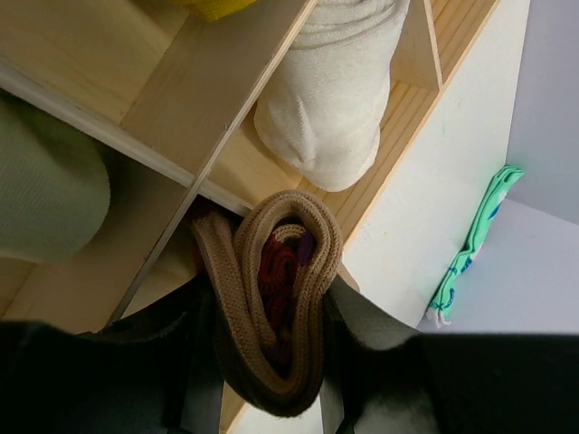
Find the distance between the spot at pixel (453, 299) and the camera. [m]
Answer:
0.783
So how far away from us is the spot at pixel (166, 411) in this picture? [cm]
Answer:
6.8
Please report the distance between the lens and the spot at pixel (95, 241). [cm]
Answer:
10.8
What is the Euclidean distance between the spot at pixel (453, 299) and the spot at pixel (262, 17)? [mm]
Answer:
814
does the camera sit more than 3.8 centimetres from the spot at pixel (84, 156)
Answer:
yes
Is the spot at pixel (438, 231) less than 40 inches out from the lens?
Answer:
yes
